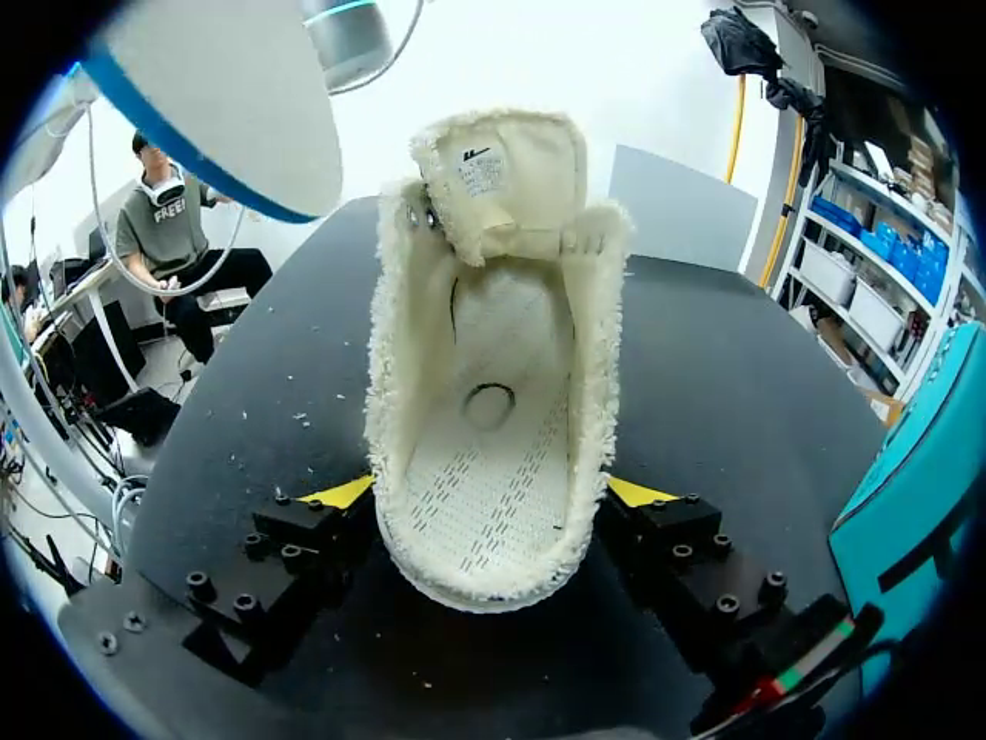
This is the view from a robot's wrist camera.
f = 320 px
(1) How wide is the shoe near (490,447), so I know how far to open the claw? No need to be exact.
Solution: About 0.08 m, judging by the image.
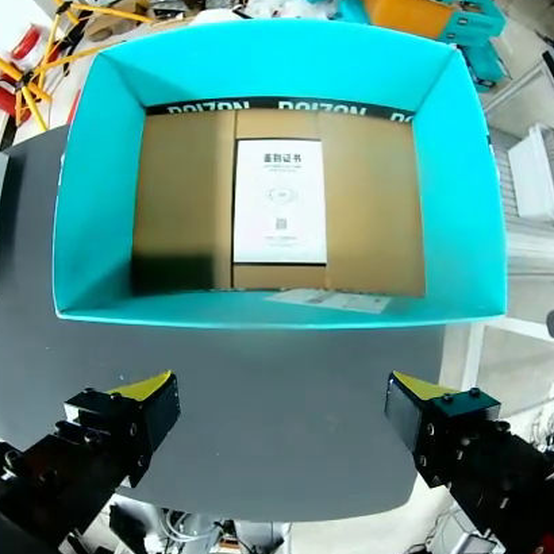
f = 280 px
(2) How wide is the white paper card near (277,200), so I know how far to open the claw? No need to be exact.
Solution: About 0.11 m, judging by the image.
